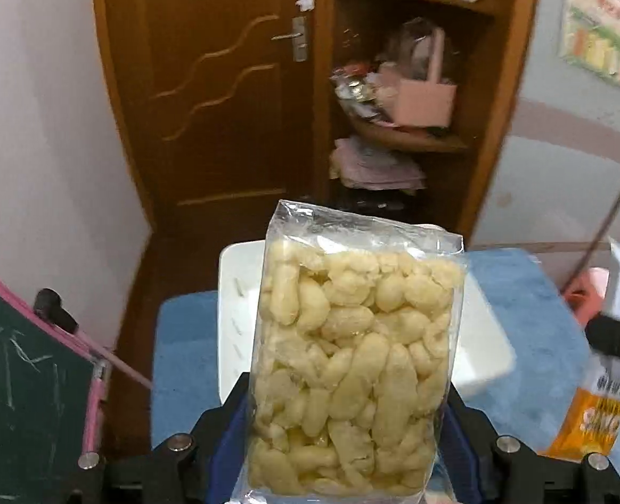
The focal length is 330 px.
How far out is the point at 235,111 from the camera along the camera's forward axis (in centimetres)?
125.4

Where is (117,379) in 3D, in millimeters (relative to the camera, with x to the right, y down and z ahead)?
(-741, 449, 1020)

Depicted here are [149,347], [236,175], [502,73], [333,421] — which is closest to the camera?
[333,421]

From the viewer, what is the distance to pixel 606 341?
0.339 ft

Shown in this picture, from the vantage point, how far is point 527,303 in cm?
44.8

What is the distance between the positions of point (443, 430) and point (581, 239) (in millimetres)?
1459

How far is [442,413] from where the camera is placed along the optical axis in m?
0.086

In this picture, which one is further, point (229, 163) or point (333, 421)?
point (229, 163)

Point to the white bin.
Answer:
(234,308)

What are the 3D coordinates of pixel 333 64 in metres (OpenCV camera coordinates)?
(0.074, -0.740, 1.138)

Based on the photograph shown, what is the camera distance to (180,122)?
1248mm

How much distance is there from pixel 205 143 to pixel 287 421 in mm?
1426

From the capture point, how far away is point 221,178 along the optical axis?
1.466 meters

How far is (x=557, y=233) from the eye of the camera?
999 mm

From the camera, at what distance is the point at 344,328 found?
3.60 inches

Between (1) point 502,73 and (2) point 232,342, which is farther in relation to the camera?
(1) point 502,73

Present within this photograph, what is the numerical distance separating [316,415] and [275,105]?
1.351 meters

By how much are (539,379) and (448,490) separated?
21.4 cm
